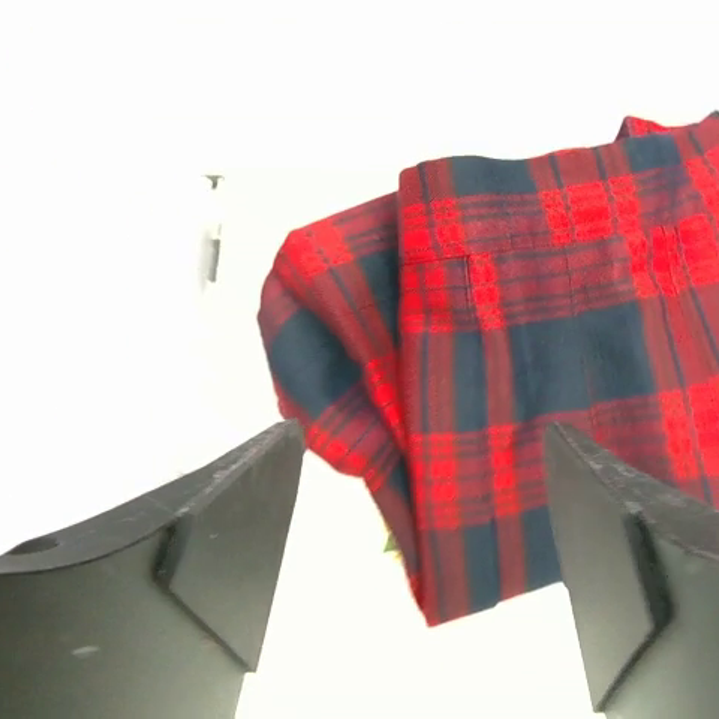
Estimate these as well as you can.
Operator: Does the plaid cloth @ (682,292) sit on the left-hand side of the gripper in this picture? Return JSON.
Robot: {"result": false}
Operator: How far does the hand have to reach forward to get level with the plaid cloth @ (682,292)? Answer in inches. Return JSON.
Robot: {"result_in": 4.3}
